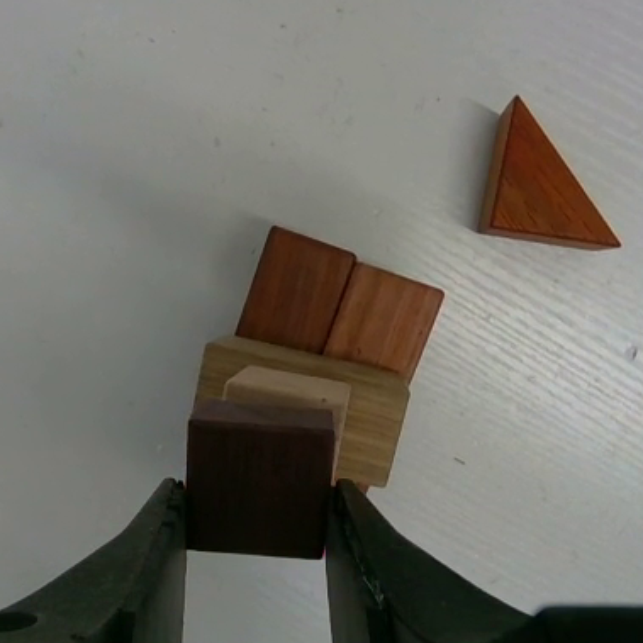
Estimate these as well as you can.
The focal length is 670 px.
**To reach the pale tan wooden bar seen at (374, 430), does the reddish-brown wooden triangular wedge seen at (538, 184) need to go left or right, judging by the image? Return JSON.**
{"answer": "left"}

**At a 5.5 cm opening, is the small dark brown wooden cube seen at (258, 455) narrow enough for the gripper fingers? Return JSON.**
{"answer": true}

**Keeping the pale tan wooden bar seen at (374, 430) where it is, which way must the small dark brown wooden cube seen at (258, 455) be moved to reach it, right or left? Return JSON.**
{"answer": "right"}

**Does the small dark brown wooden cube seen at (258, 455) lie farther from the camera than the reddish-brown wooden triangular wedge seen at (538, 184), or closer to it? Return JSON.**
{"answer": "closer"}

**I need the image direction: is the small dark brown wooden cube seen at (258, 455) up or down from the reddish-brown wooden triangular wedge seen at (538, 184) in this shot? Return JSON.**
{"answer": "down"}

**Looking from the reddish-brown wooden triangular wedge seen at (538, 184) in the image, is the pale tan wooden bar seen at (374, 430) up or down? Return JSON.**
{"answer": "down"}

